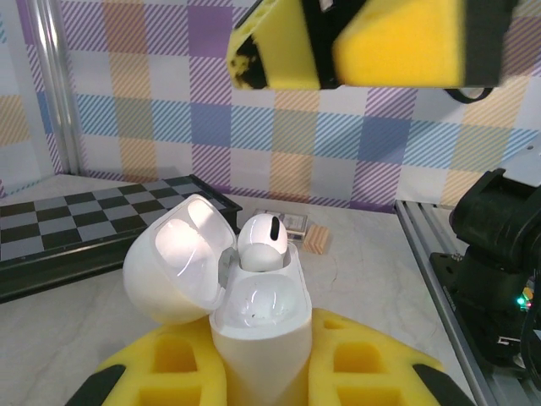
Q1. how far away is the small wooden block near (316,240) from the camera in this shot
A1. Around 48.9 centimeters.

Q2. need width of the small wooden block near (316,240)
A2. Around 3.1 centimeters.

